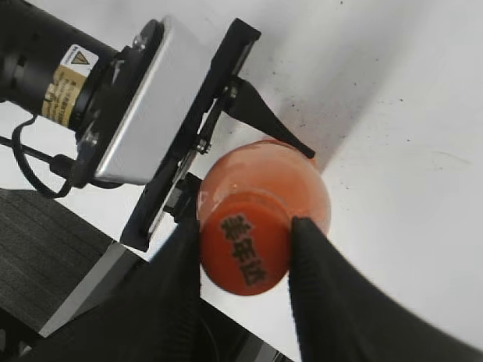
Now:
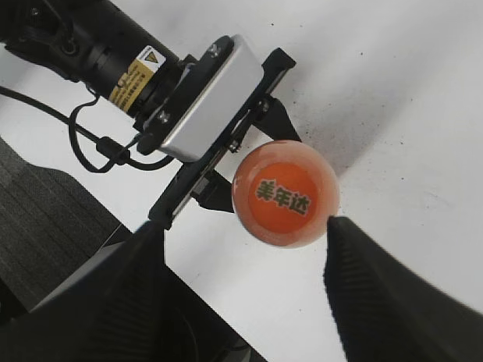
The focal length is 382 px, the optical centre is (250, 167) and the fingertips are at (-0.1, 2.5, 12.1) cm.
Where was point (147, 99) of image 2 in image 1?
[85, 110]
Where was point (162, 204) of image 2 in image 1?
[134, 225]
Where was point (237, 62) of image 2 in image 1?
[172, 50]
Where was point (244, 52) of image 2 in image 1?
[179, 36]
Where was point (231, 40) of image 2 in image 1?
[160, 24]
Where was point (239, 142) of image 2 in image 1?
[207, 140]
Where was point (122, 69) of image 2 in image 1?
[46, 79]
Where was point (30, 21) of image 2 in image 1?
out of view
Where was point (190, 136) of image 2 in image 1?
[131, 156]
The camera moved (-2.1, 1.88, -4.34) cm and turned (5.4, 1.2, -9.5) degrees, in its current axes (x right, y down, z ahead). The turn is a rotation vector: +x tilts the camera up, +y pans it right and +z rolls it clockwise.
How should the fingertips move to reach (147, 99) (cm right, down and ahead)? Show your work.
Same point in image 1: (85, 110)
Lens distortion: small
With the camera's turn undone = (85, 110) rotated by (-5.4, -1.2, 9.5) degrees = (86, 119)
Shift in x = 86 − 147 = -61 px
Pixels from centre = 86 − 250 = -164 px
Depth = (focal length × move right − pixels from centre × move ahead) ÷ shift = (382 × (-2.1) − (-164) × (-4.34)) ÷ (-61) = (-802.2 − 711.76) ÷ (-61) = -1513.96 ÷ (-61) = 24.8 cm
Right of the camera = (x − centre x) × depth ÷ focal length = (147 − 250) × 24.8 ÷ 382 = -6.7 cm
Down from the camera = (y − centre y) × depth ÷ focal length = (99 − 167) × 24.8 ÷ 382 = -4.4 cm
Offset = (right, down, depth) − fingertips = (-6.7, -4.4, 24.8) − (-0.1, 2.5, 12.1) = (-6.6, -6.9, 12.7) cm
Between the fingers? no
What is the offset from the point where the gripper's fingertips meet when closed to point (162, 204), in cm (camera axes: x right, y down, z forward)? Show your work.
Same point in image 1: (134, 225)
Lens distortion: small
With the camera's turn undone = (134, 225) rotated by (-5.4, -1.2, 9.5) degrees = (112, 242)
Shift in x = 112 − 162 = -50 px
Pixels from centre = 112 − 250 = -138 px
Depth = (focal length × move right − pixels from centre × move ahead) ÷ shift = (382 × (-2.1) − (-138) × (-4.34)) ÷ (-50) = (-802.2 − 598.92) ÷ (-50) = -1401.12 ÷ (-50) = 28.0 cm
Right of the camera = (x − centre x) × depth ÷ focal length = (162 − 250) × 28.0 ÷ 382 = -6.5 cm
Down from the camera = (y − centre y) × depth ÷ focal length = (204 − 167) × 28.0 ÷ 382 = 2.7 cm
Offset = (right, down, depth) − fingertips = (-6.5, 2.7, 28.0) − (-0.1, 2.5, 12.1) = (-6.4, 0.2, 15.9) cm
Between the fingers? no
